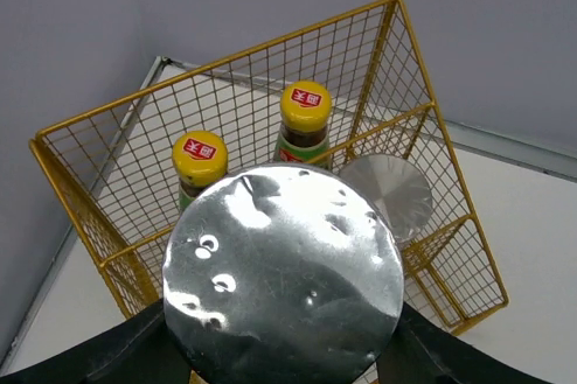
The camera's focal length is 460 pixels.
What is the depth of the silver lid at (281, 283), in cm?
11.0
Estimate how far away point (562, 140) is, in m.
0.56
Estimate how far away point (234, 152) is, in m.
0.53
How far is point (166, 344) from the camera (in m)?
0.11
